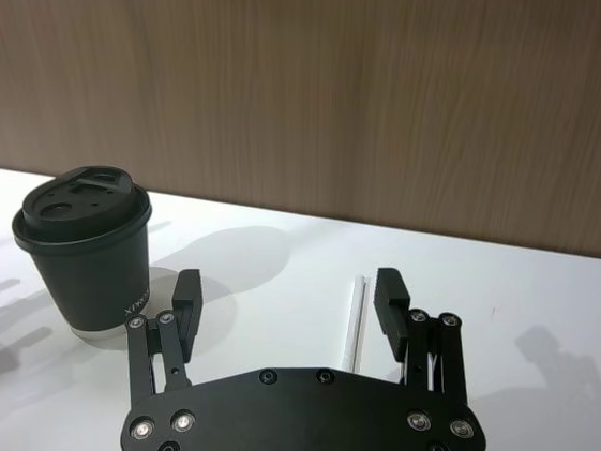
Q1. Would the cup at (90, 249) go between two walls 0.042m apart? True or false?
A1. false

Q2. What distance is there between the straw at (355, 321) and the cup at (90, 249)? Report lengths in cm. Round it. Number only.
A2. 20

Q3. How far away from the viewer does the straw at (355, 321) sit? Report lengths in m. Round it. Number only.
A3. 0.32

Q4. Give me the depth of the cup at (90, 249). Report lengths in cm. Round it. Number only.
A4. 26

